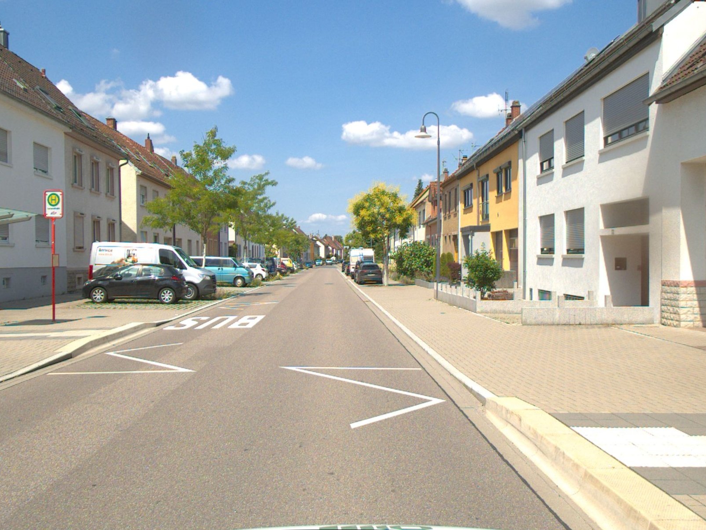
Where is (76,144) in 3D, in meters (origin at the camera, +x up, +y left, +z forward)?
(5.58, 13.40, 34.29)

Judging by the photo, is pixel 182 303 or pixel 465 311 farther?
pixel 182 303

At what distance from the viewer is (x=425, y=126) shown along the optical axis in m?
28.3

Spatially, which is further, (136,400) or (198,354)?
(198,354)

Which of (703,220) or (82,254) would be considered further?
(82,254)

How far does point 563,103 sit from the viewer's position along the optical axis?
23887 mm

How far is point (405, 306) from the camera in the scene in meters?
24.7

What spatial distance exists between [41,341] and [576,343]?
9980mm

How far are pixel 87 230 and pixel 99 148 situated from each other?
421cm

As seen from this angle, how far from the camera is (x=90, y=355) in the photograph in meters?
12.7

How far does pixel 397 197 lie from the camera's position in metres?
44.0

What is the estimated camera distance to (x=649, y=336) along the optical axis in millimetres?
13790

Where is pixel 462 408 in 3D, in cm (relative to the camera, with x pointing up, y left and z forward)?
(-146, -117, 767)

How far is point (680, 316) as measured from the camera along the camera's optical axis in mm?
15775

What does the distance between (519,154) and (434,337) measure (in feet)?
56.6

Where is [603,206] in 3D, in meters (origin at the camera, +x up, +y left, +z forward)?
(1.62, -7.22, 20.69)

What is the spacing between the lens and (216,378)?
9655 millimetres

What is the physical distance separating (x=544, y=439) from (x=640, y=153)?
13.8 meters

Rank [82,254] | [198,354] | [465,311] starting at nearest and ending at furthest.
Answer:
[198,354], [465,311], [82,254]

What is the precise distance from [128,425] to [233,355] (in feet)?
17.3

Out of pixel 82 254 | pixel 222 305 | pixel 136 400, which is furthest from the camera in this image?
pixel 82 254

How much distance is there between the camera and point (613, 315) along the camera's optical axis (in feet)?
54.3

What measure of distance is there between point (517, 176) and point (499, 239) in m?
5.97
